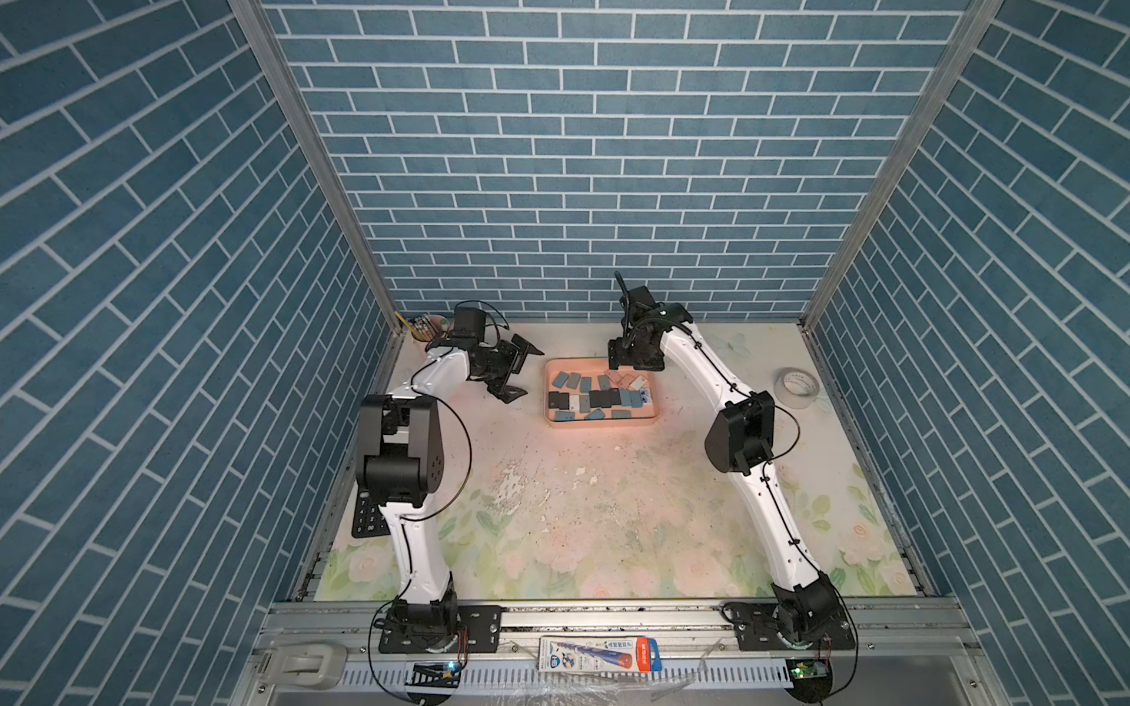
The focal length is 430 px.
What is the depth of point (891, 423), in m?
0.944
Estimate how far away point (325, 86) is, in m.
0.810
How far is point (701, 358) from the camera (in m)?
0.721
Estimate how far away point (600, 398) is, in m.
1.060
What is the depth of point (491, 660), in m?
0.730
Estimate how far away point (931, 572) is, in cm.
84.7
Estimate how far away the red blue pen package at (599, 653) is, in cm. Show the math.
Edge pixels: (537, 653), (661, 653)
True span ≈ 20.8 cm
Span in pixels = 661 − 537 = 124 px
Depth = focal length × true span ÷ span in pixels = 430 × 20.8 ÷ 124 = 72.1 cm
